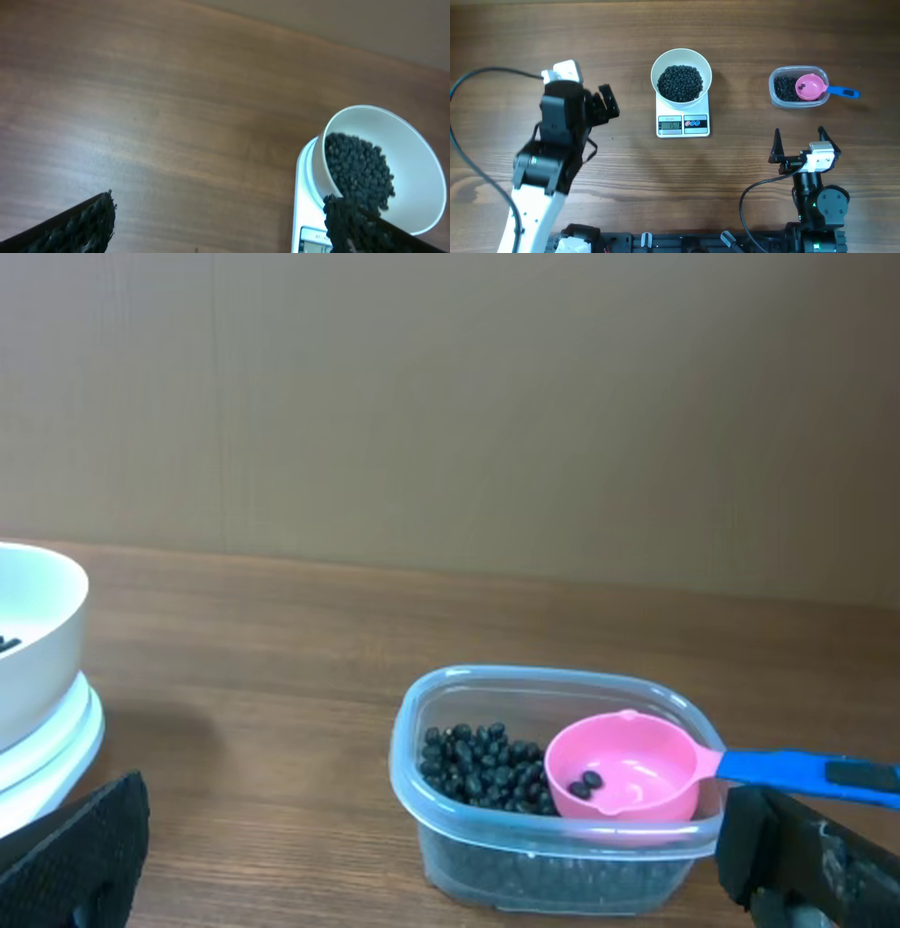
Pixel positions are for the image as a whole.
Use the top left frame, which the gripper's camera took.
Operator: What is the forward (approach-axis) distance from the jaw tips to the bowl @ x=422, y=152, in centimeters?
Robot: 19.6 centimeters
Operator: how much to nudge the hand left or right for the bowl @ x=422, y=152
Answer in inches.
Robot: right: 10.7 inches
